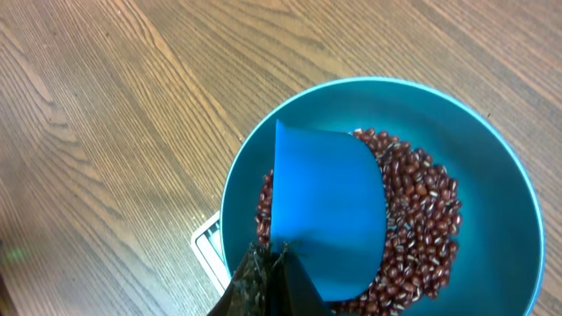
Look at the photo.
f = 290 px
Determine whether the small blue scoop near (326, 211) or the bowl near (505, 202) is closer to the camera.
A) the small blue scoop B) the bowl
Answer: A)
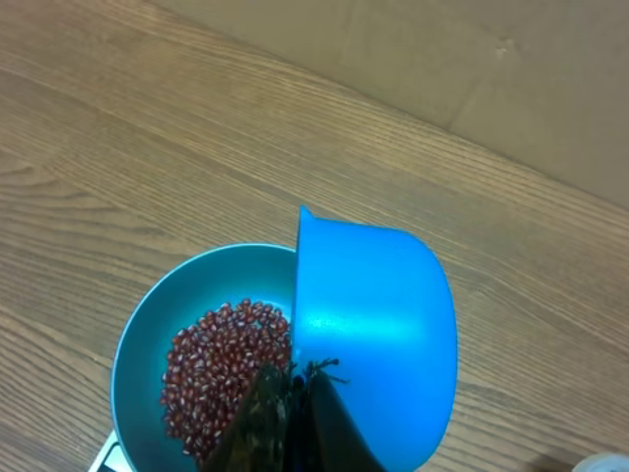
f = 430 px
Determine whether the beans near (215, 374) or the small blue scoop near (375, 321) is closer to the camera.
A) the beans B) the small blue scoop
Answer: B)
